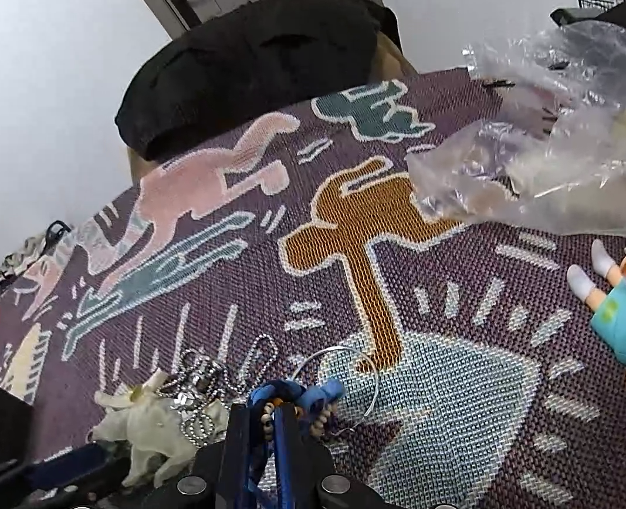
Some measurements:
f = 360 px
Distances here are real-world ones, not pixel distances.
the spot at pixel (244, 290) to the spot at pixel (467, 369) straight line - 6 inches.
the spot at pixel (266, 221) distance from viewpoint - 12 inches.
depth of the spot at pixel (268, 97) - 21 inches.
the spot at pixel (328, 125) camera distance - 14 inches.
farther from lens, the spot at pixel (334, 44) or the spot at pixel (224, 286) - The spot at pixel (334, 44).
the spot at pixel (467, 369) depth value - 6 inches.
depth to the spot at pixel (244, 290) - 10 inches.
